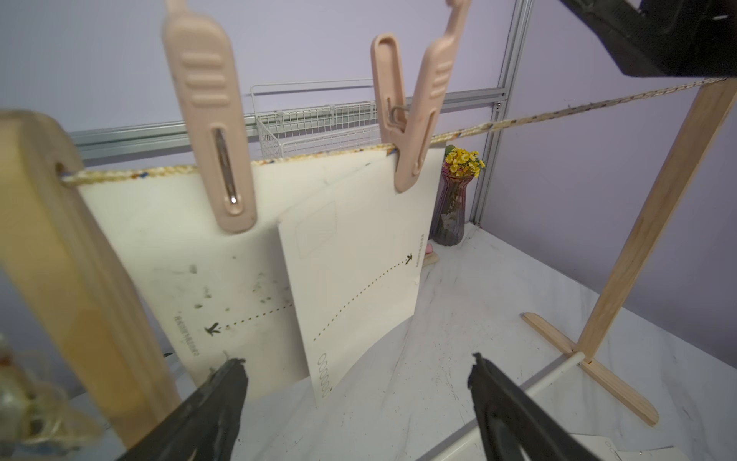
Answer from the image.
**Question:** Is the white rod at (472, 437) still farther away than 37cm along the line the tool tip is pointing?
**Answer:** nope

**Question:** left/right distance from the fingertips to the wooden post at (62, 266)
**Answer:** 7.8cm to the left

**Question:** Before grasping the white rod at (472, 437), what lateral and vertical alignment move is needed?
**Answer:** 16.8cm to the right and 36.1cm down

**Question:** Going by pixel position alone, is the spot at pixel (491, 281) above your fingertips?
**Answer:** yep

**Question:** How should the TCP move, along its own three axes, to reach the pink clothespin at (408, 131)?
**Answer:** 1.8cm to the right, 7.3cm up and 4.6cm forward

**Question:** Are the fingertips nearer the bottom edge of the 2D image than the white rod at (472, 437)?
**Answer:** nope

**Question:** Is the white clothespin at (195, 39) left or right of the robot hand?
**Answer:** left

